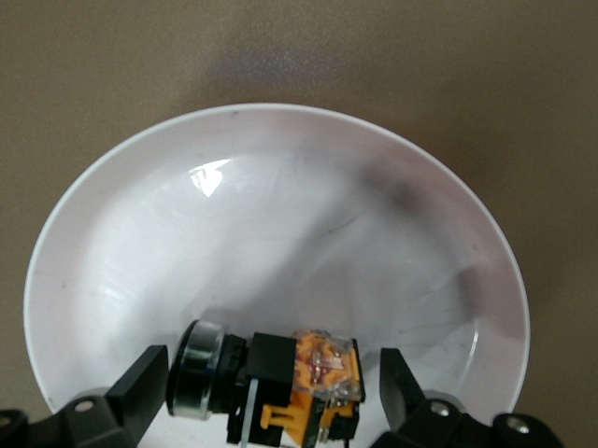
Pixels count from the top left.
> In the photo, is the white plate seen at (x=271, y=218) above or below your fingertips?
above
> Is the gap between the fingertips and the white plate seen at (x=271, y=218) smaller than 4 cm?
no
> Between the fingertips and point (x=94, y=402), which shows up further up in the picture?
the fingertips
